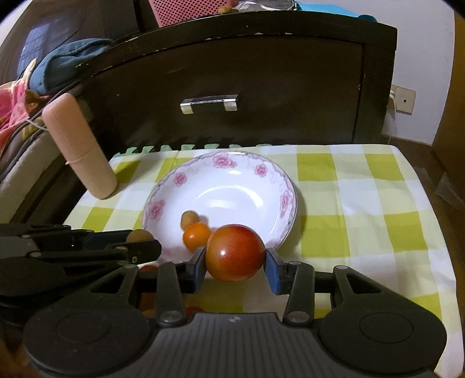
1. Is the measured width of the large red-orange tomato @ x=234, y=256 above 2 cm? Answer yes or no.
yes
2. The large red-orange tomato @ x=234, y=256 stays where it is. Does the metal handle @ x=230, y=100 need to move up or down in the image to get there?
down
3. Is the white floral plate @ x=226, y=187 supposed to come closer to the camera or go farther from the camera to get to the large red-orange tomato @ x=234, y=256?
closer
4. Going by the picture alone, is the large red-orange tomato @ x=234, y=256 up or down from the white floral plate @ x=226, y=187? One word.
down
5. Is the metal handle @ x=230, y=100 supposed to come closer to the camera or go farther from the camera to get to the large red-orange tomato @ x=234, y=256?
closer
